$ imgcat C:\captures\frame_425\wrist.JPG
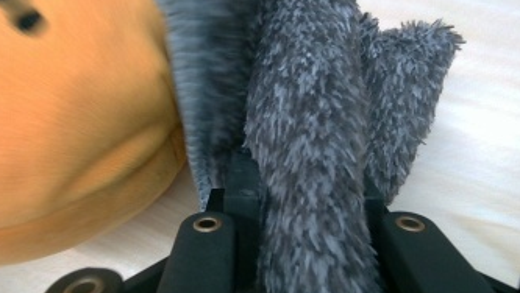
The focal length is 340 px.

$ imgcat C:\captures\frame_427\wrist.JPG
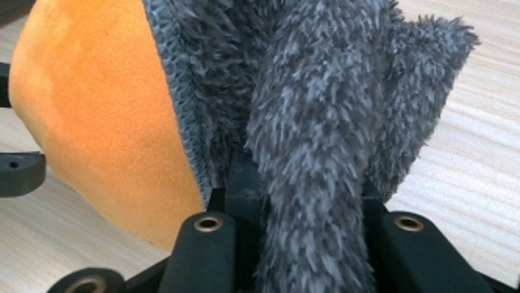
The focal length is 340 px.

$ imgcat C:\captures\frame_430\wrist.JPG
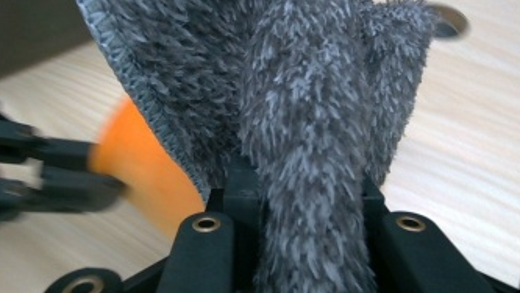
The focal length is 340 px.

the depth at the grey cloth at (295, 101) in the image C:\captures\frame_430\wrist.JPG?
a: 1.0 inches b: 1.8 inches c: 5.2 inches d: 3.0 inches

d

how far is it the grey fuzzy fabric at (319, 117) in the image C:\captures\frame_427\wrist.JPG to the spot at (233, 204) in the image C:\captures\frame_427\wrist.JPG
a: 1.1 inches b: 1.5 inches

a

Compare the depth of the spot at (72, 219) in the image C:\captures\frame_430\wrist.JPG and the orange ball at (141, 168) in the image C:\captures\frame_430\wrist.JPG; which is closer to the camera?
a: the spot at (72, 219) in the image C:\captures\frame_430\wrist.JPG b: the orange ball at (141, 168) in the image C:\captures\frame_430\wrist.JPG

b

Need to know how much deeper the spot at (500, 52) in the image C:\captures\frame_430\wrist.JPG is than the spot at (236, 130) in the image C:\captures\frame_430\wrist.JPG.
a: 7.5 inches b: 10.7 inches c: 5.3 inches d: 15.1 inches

a

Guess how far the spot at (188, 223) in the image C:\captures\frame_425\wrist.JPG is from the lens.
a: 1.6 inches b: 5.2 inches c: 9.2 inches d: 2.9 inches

d

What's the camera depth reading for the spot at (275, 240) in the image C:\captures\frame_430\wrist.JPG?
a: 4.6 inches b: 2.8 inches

b

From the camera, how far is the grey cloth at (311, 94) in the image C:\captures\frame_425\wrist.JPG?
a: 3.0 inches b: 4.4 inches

a

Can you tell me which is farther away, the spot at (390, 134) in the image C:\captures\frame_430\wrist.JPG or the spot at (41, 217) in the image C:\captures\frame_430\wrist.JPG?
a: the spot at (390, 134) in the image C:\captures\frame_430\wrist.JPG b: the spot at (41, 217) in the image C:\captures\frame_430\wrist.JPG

b

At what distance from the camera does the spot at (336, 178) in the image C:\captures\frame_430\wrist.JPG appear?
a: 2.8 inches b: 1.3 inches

a

